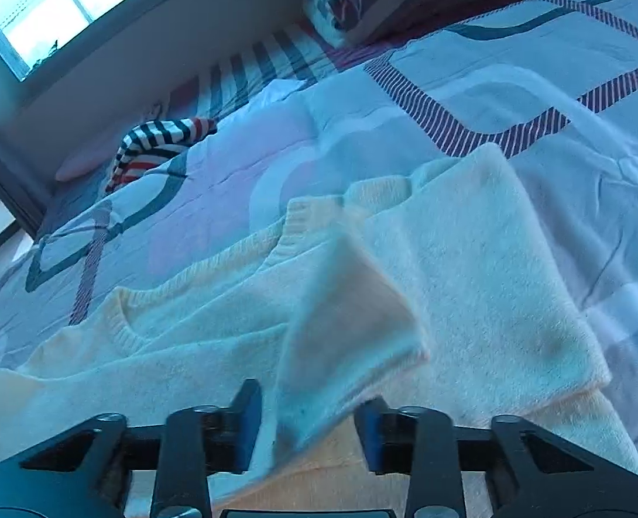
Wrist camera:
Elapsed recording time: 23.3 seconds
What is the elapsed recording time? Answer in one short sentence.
The elapsed recording time is 23.3 seconds.
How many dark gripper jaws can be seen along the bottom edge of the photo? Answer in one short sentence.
There are two gripper jaws.
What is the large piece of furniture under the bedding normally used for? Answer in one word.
Sleeping
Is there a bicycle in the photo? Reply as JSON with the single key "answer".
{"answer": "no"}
The spot at <157, 145>: less than 2 meters from camera? Reply YES or NO.
YES.
